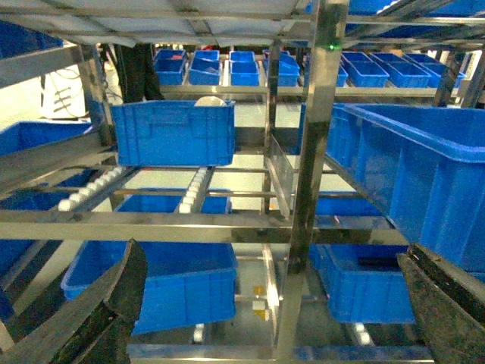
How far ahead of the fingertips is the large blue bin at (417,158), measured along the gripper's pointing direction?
Roughly 33.4 cm
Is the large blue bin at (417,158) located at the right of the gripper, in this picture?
Yes
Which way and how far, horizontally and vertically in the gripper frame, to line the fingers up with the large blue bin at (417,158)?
23.7 cm to the right and 12.0 cm down
